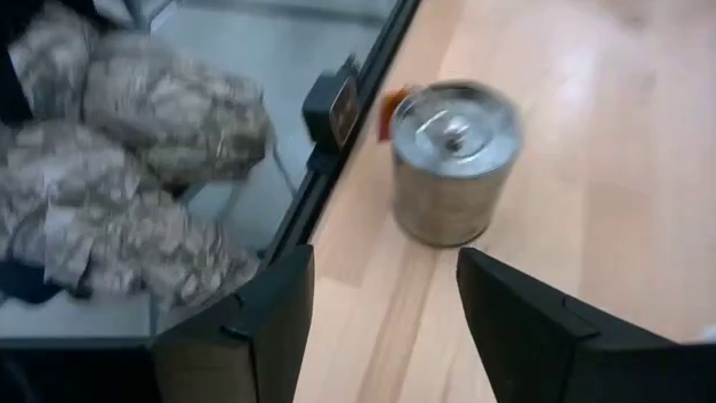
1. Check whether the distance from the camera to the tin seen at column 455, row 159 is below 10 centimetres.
Nope.
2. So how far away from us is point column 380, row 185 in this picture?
30.2 centimetres.
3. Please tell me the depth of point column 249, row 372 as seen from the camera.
5.9 centimetres.
